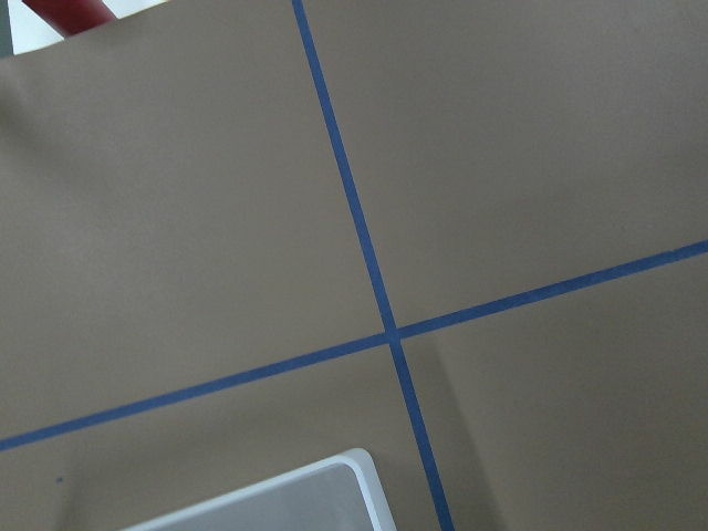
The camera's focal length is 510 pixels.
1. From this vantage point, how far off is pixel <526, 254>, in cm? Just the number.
42.6
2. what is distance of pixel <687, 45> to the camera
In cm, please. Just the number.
43.9
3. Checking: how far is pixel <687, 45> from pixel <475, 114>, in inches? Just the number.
7.4
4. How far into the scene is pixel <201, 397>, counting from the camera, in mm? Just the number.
445
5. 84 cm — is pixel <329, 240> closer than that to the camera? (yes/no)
Yes
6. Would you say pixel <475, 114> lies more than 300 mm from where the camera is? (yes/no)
Yes
